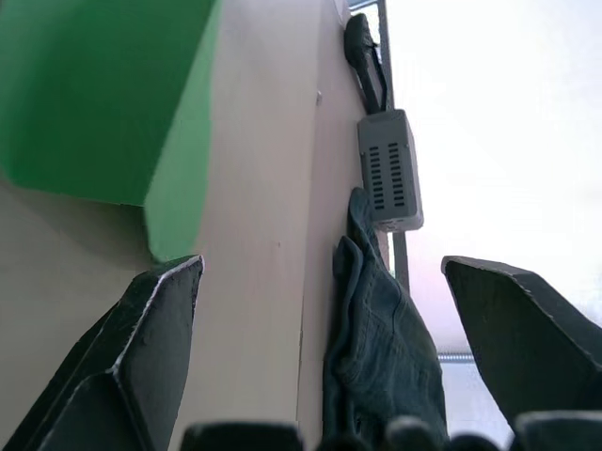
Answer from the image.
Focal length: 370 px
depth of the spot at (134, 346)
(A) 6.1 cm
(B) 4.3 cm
A
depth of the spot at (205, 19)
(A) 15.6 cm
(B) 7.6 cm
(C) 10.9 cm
A
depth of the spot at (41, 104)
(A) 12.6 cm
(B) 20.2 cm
A
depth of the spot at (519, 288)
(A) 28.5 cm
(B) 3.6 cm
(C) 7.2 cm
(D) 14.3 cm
C
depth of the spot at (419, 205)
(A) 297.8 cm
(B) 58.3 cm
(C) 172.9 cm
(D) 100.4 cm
B
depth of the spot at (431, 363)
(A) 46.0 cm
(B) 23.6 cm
A
